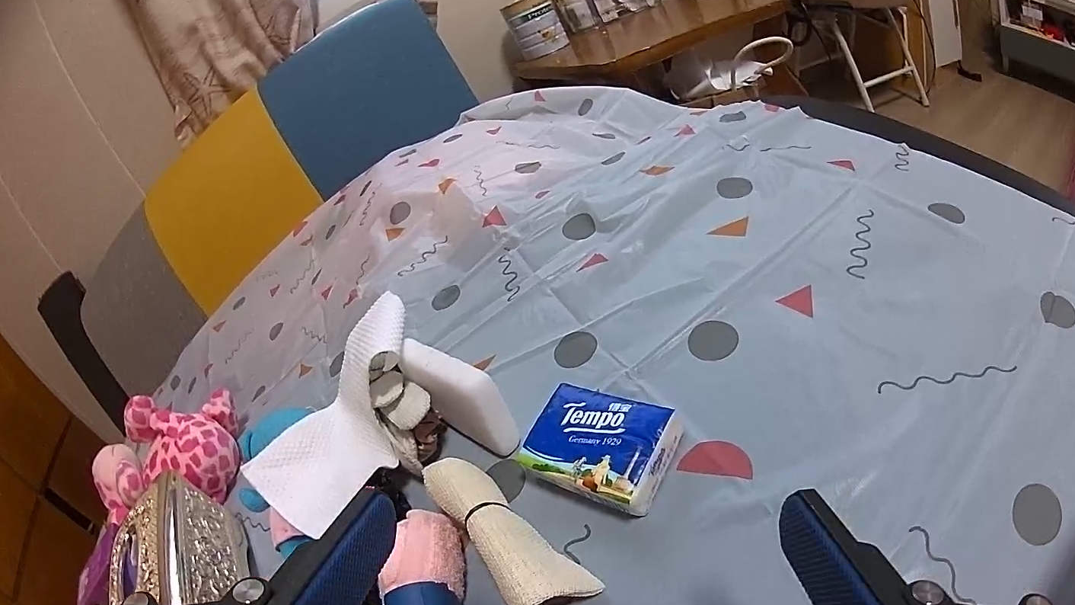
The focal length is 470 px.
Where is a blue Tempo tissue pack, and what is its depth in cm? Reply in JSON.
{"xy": [604, 444], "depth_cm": 22.6}
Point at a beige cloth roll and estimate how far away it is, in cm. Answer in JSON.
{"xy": [520, 537], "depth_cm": 19.8}
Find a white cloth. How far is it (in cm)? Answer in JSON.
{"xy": [330, 452], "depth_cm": 28.3}
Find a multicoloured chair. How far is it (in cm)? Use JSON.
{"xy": [291, 147], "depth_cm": 73.5}
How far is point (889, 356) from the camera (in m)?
0.219
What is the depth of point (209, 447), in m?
0.341
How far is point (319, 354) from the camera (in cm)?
46.3
